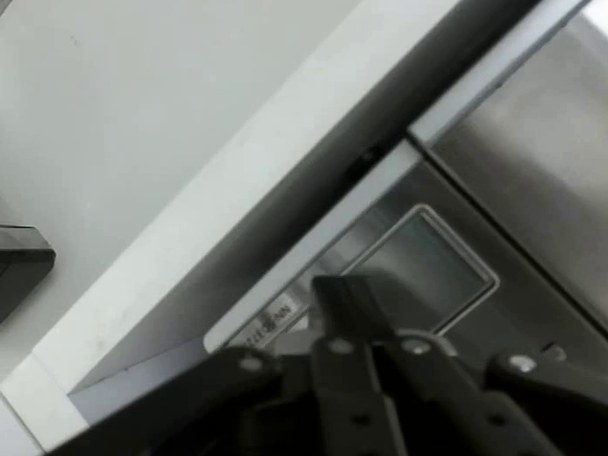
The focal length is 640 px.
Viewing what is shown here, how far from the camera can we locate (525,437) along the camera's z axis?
9.7 centimetres

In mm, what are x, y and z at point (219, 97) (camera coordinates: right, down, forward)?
(-75, -115, 566)

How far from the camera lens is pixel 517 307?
7.14 inches

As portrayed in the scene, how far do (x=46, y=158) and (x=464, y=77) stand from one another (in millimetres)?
512

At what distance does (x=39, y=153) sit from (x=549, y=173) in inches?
21.03

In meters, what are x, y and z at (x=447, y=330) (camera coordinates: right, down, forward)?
(0.039, 0.028, 0.185)

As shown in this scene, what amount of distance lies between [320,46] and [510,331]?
0.306 ft

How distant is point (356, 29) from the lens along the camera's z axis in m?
0.179

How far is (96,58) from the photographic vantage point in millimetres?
590

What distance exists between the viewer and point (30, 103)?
0.605 metres

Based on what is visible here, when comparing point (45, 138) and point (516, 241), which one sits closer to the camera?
point (516, 241)

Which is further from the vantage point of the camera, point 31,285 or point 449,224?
point 31,285

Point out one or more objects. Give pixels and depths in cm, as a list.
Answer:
- bottom silver button (425,267): 18.6 cm

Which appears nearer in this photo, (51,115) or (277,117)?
(277,117)

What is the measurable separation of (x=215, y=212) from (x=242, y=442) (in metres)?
0.082

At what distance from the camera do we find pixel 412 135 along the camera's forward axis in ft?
0.606

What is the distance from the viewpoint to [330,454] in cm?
8.9

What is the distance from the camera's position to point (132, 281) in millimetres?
193
